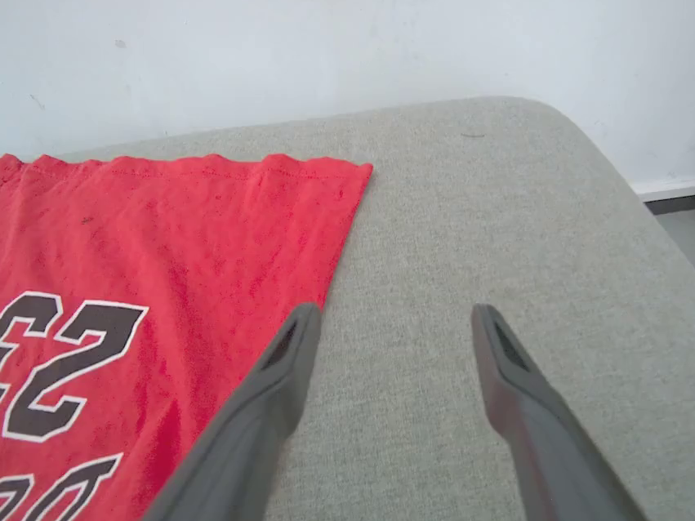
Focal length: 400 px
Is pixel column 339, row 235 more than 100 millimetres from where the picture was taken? yes
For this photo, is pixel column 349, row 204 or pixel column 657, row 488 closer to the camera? pixel column 657, row 488
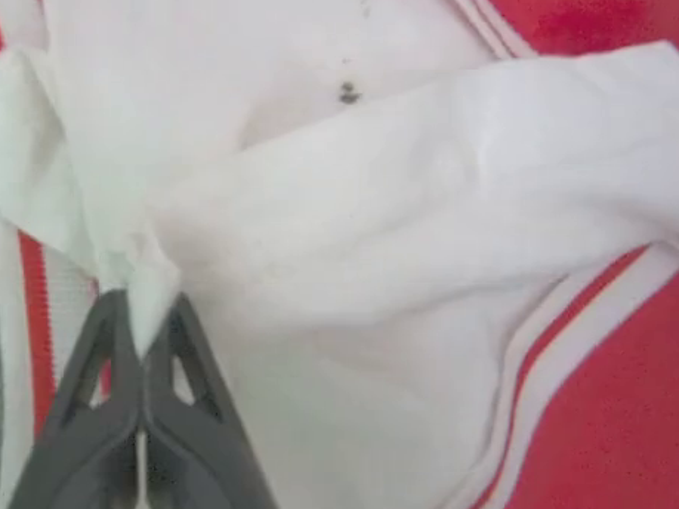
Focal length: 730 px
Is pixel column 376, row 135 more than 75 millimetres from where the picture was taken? yes
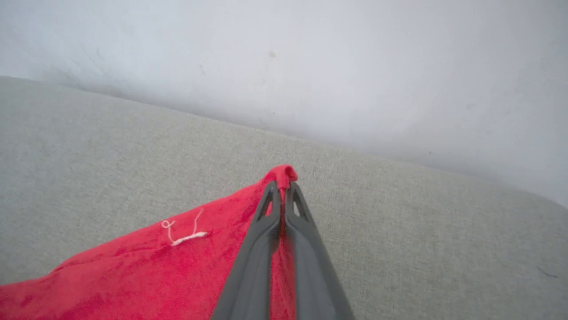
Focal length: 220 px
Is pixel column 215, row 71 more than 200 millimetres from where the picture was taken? yes
